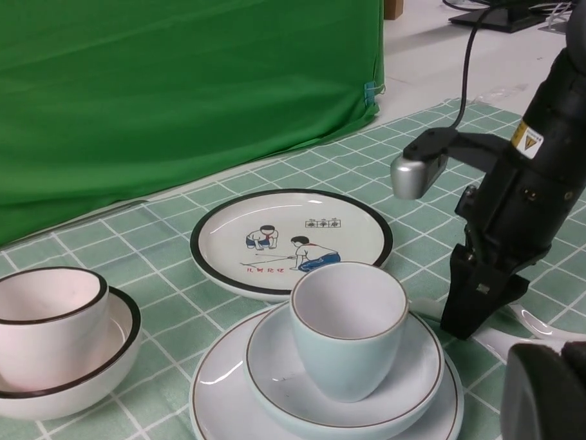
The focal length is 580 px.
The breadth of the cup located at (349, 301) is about 6.7 centimeters.
